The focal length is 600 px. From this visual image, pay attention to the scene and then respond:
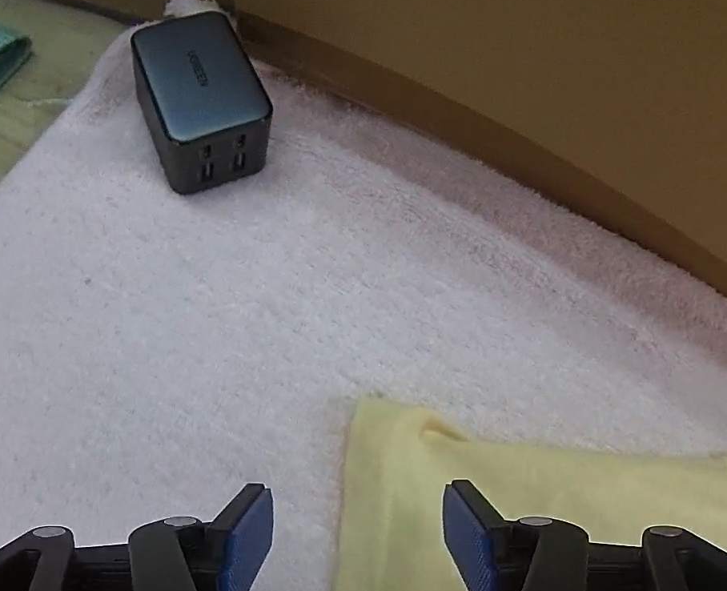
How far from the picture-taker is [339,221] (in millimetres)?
243

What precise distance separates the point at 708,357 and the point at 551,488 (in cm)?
11.4

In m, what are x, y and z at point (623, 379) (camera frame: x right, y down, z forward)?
(0.112, 0.035, 0.237)

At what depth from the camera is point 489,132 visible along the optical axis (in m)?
0.243

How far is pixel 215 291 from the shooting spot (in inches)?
8.80

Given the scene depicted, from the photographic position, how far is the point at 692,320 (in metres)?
0.253

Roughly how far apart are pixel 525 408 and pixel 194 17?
213 mm

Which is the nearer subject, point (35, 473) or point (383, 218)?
point (35, 473)

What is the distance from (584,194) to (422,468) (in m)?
0.139

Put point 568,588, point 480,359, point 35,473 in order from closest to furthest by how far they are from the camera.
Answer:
point 568,588 → point 35,473 → point 480,359

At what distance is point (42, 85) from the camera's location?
26.6cm

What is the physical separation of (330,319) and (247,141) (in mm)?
77

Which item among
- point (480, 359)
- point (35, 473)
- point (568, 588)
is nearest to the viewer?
point (568, 588)

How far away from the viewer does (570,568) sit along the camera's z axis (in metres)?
0.078

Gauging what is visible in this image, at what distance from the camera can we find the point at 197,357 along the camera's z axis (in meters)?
0.214

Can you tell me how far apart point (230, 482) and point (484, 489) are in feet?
0.296

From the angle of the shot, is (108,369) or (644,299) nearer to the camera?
(108,369)

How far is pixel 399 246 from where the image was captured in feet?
0.796

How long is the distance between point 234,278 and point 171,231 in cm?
3.3

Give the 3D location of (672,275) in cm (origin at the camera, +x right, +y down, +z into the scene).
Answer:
(14.6, -1.1, 25.6)

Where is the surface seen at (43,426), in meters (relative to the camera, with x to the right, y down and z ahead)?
(-0.118, 0.047, 0.193)

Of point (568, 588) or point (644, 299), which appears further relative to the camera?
point (644, 299)

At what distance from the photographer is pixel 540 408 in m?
0.226
